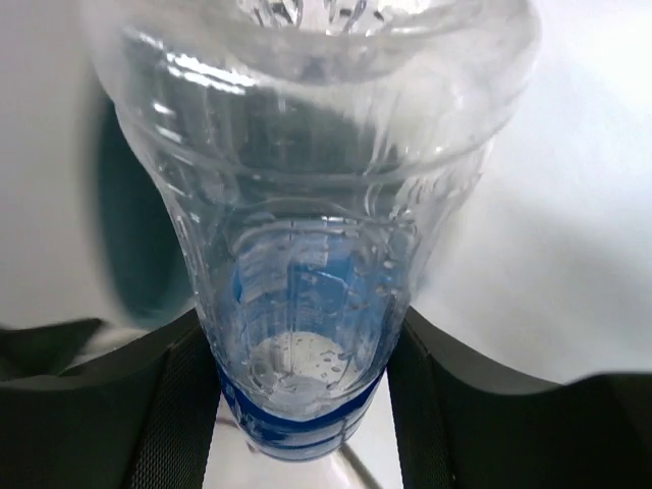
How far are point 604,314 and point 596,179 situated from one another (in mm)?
105

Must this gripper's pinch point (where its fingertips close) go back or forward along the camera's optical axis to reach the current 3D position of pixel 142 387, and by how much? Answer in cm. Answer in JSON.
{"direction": "back", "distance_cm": 7.9}

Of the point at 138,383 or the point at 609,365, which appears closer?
the point at 138,383

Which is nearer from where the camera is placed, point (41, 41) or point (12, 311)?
point (41, 41)

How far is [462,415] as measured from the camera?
60mm

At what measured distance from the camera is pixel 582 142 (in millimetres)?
311

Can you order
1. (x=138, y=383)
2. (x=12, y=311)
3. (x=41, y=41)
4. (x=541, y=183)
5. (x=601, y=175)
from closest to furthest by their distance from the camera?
1. (x=138, y=383)
2. (x=601, y=175)
3. (x=541, y=183)
4. (x=41, y=41)
5. (x=12, y=311)

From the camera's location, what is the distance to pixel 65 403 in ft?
0.163

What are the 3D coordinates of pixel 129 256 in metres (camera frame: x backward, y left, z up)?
(-0.378, 0.187, -0.005)

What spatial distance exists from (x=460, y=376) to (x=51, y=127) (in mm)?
667

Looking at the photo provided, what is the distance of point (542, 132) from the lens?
33.0 cm

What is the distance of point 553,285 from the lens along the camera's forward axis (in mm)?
333

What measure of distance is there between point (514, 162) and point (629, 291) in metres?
0.135

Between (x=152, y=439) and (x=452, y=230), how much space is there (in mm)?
360

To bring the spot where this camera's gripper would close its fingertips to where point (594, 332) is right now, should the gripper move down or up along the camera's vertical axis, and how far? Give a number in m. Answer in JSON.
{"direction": "down", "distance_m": 0.049}

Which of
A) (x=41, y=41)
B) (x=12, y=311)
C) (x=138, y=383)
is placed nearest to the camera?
(x=138, y=383)

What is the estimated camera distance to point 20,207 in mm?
594

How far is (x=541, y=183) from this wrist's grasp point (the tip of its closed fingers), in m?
0.273

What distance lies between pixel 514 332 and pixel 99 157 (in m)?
0.424

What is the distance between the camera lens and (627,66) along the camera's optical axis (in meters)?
0.288

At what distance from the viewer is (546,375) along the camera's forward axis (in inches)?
13.46

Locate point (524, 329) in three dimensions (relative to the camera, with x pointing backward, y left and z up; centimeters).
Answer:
(-35.2, -17.6, -7.0)

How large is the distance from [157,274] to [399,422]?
319 millimetres

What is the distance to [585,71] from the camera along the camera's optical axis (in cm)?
30.6

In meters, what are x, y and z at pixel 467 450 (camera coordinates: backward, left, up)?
(-0.061, -0.022, -0.031)

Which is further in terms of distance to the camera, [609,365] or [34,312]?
[34,312]

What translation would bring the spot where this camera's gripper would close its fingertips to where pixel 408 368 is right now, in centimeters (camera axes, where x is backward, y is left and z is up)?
(5.1, -2.7, -1.3)
